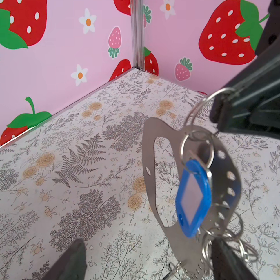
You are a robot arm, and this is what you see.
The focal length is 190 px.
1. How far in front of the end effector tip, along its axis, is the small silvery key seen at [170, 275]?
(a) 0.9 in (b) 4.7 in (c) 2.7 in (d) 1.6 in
b
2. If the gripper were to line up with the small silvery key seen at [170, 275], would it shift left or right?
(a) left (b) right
b
